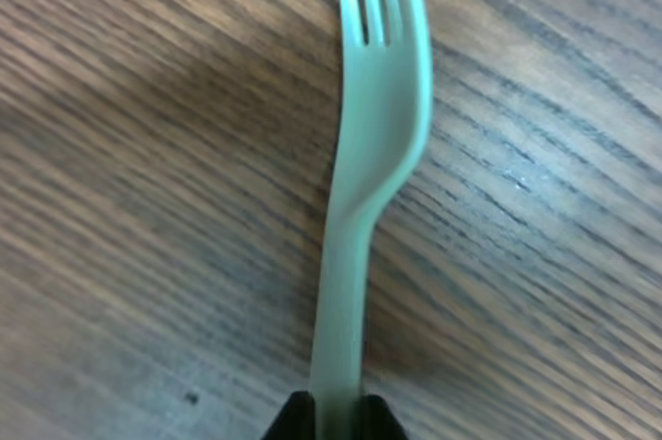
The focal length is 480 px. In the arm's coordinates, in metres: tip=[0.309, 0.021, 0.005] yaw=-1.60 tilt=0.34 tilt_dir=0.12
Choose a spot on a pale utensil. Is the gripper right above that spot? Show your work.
Pale utensil: at (386, 36)
Going straight down, the gripper lands at: (338, 388)
Error right in the picture ~ 0.010 m
Error up in the picture ~ 0.075 m
Picture right, in the arm's axes = (cos(yaw), sin(yaw)) = (cos(-1.60), sin(-1.60)) = (-0.029, -1.000)
Picture up, in the arm's axes = (-sin(yaw), cos(yaw)) = (1.000, -0.029)
Move = error right * picture right + error up * picture up = 0.010 * (-0.029, -1.000) + 0.075 * (1.000, -0.029) = (0.075, -0.012) m
New position = tip + move = (0.309, 0.021) + (0.075, -0.012) = (0.384, 0.009) m
Length of the move = sqrt(0.075**2 + (-0.012)**2) = 0.076 m
Lined up (within 0.02 m)? 0.076 >= 0.02, so no
